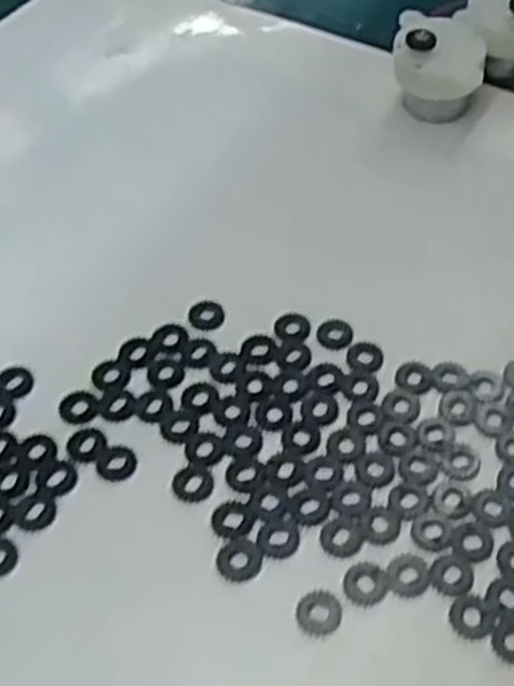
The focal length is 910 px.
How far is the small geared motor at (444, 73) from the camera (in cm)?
32.8
